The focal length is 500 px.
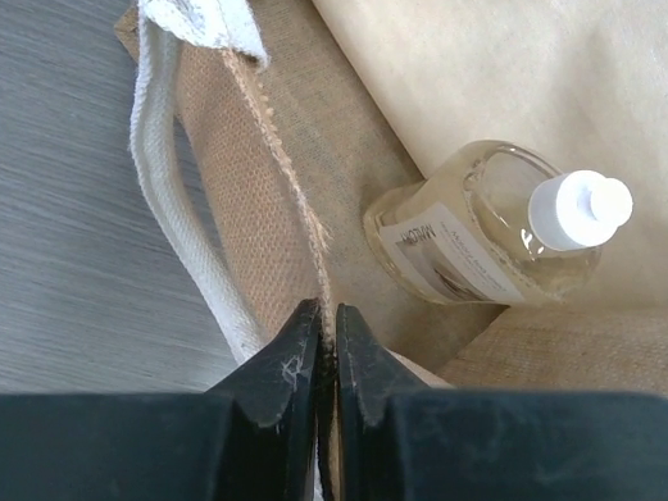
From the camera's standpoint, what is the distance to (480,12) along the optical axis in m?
0.285

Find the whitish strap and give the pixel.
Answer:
(176, 200)

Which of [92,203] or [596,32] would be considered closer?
[596,32]

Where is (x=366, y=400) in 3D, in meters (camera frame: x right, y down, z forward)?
(0.005, 0.023, 0.076)

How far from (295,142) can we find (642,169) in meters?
0.211

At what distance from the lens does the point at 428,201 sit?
260mm

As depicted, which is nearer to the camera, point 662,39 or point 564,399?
point 564,399

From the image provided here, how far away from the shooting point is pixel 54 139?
31.6 cm

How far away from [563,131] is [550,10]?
0.208 feet

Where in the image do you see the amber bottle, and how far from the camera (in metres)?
(489, 235), 0.229 metres

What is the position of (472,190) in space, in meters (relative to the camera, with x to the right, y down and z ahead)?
(0.062, -0.027, 0.225)

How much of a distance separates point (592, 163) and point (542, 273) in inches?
3.18

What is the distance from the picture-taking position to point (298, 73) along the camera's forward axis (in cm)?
35.8

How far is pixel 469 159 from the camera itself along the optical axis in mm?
235

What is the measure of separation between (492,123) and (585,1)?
77 millimetres

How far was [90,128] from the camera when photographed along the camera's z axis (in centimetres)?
32.2

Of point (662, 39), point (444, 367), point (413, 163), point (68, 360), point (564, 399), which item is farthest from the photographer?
point (413, 163)

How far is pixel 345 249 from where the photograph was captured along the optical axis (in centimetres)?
35.2

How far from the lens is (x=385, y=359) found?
9.7 centimetres
